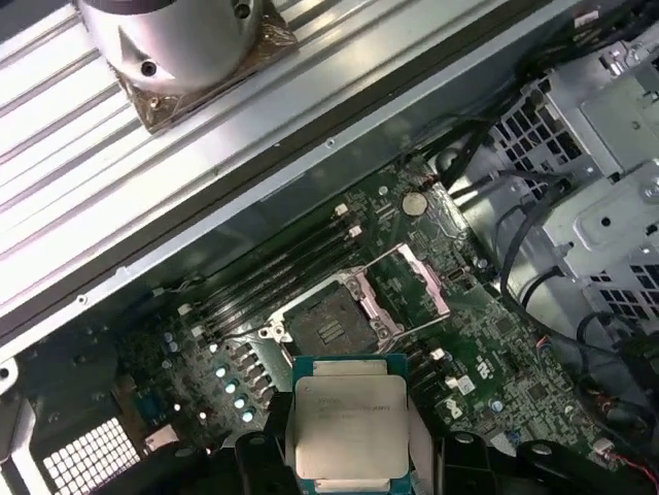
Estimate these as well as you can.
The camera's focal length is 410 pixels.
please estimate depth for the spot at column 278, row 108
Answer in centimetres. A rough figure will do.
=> About 37 cm
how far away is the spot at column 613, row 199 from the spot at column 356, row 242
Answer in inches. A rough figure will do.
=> About 7 in
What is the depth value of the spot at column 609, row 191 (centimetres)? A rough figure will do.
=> About 25 cm
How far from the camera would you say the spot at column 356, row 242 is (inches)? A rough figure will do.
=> About 13 in
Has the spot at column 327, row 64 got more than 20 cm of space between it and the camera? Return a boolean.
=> True
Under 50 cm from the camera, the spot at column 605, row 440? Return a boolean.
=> True
